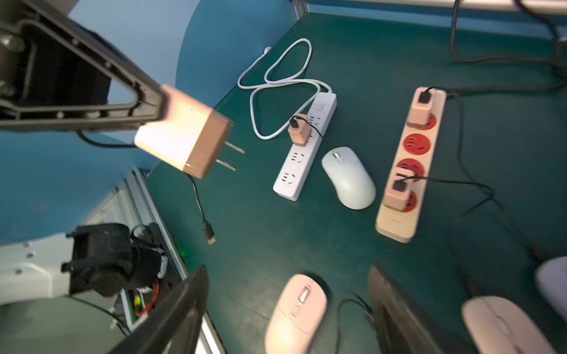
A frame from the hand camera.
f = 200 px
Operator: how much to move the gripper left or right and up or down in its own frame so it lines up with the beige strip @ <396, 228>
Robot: Shift 0.155 m to the right and 0.104 m down.
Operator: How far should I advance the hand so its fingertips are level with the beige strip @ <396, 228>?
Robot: The beige strip @ <396, 228>: 0.151 m.
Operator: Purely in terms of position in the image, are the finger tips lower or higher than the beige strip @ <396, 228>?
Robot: The finger tips are lower in the image.
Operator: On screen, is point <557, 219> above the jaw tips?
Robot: Yes.
